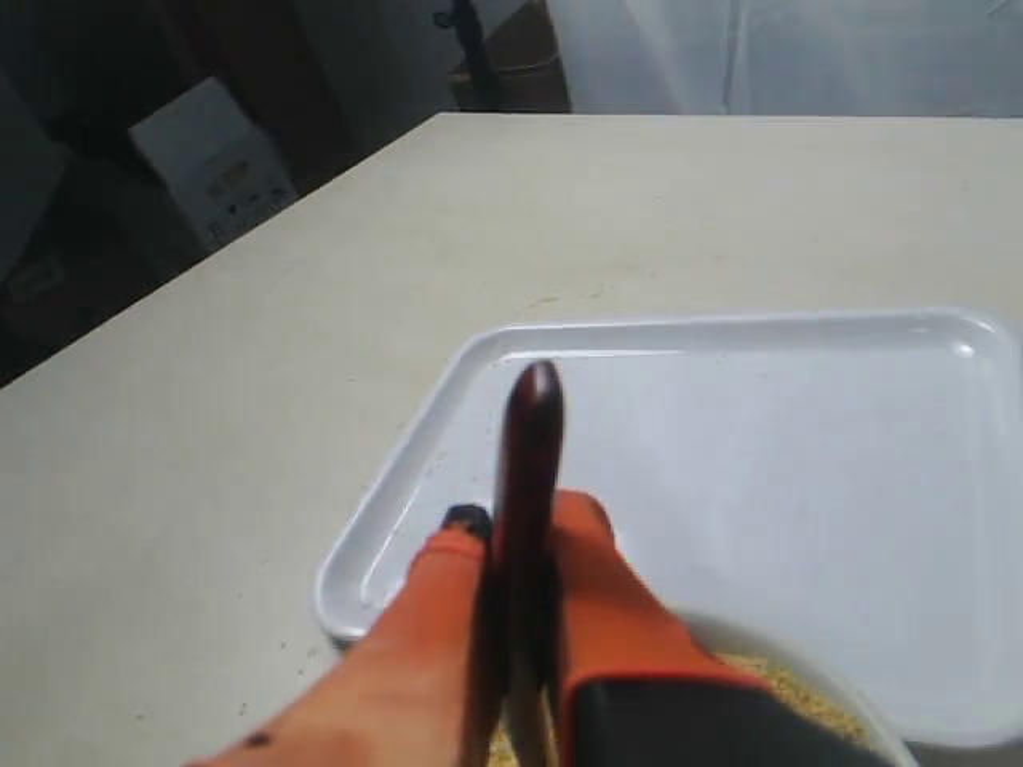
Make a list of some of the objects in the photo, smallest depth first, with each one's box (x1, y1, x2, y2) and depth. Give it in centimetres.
- white tray: [316, 310, 1023, 746], 29.2 cm
- brown cardboard box: [449, 2, 571, 113], 91.1 cm
- white box: [129, 78, 297, 252], 136.4 cm

